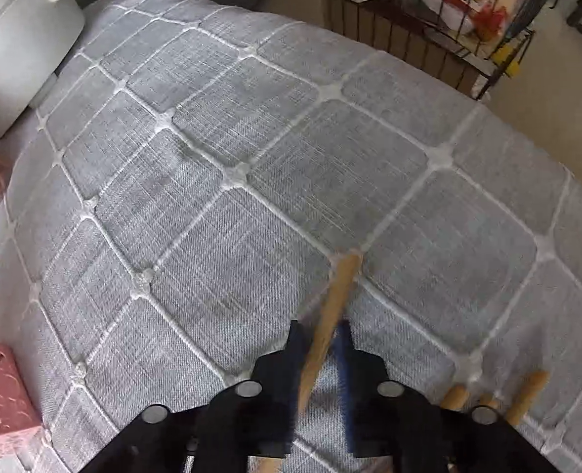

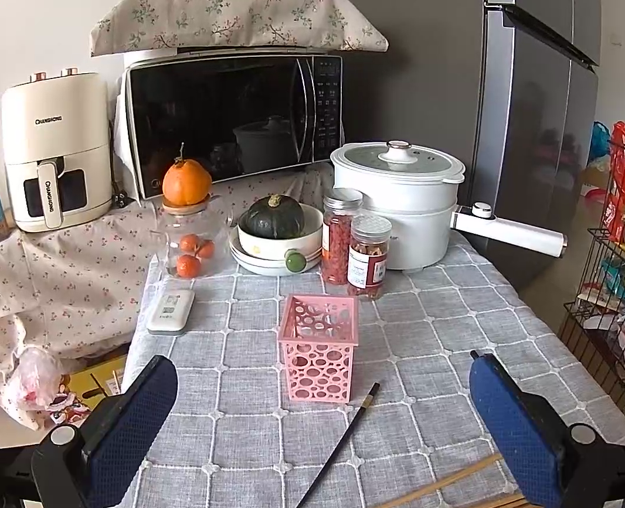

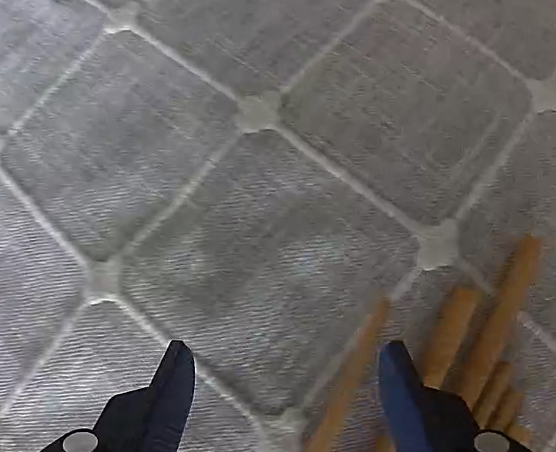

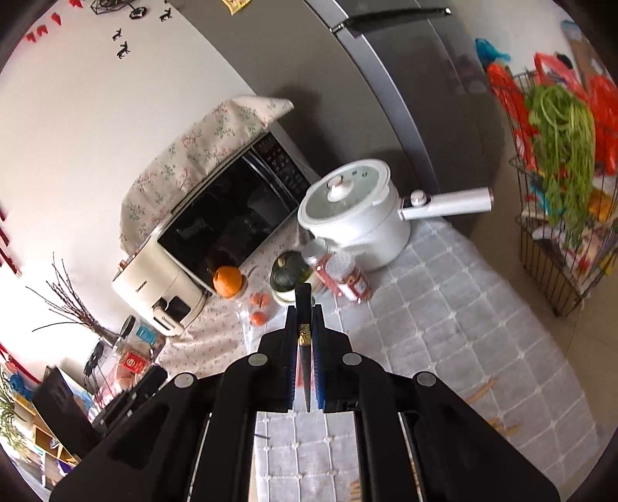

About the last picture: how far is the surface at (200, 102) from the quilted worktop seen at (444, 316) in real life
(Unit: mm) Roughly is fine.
1064 millimeters.
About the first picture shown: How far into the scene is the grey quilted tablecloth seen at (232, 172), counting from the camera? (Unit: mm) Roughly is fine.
148 millimeters.
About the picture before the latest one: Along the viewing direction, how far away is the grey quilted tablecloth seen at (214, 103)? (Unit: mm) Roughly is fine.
152 millimeters.
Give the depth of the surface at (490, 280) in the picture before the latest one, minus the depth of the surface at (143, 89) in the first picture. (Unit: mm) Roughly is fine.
-48 millimeters.
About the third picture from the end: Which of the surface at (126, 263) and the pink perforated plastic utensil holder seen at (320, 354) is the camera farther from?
The surface at (126, 263).
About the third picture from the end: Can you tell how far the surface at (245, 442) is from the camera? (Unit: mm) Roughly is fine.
334 millimeters.
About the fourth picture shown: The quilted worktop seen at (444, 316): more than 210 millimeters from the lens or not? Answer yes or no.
Yes.
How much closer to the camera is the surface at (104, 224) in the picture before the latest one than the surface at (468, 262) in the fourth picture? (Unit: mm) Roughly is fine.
258 millimeters.
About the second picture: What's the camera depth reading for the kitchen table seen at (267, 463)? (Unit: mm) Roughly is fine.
313 millimeters.
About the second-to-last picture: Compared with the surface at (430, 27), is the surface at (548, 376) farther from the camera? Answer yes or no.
No.
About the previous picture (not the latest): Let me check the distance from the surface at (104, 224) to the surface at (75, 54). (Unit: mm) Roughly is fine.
70 millimeters.
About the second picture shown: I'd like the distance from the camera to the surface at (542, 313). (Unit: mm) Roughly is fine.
964 millimeters.
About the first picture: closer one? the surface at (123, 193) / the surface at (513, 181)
The surface at (513, 181).
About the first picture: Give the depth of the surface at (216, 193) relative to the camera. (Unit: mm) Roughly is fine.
146 millimeters.
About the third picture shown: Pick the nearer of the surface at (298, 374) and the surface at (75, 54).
The surface at (298, 374).
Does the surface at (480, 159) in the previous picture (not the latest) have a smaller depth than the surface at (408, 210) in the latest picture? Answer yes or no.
Yes.
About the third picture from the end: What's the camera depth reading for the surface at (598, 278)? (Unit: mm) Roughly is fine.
581 millimeters.
